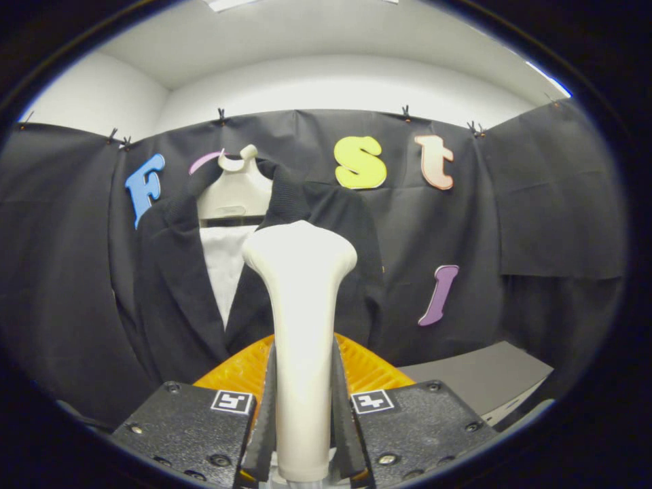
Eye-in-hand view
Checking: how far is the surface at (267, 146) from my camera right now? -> Around 73.0 centimetres.
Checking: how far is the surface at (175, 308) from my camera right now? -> Around 23.8 centimetres.
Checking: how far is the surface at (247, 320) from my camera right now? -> Around 24.7 centimetres.
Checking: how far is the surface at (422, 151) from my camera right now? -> Around 75.9 centimetres.
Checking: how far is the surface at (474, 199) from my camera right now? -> Around 78.7 centimetres.
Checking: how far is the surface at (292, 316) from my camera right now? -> Around 12.2 centimetres.
